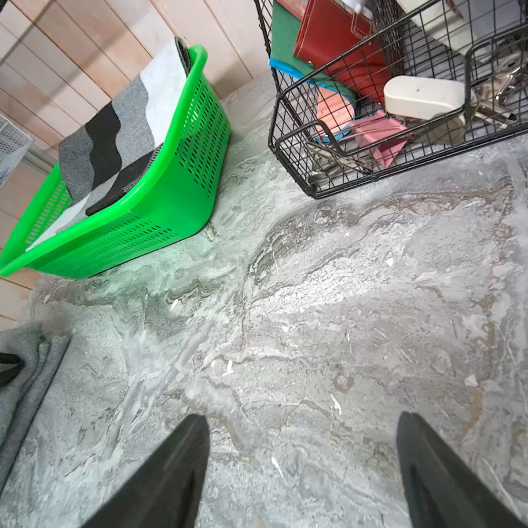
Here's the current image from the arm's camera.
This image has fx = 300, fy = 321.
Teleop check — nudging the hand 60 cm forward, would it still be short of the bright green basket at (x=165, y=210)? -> No
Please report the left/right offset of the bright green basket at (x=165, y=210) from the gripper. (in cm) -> 15.7 to the left
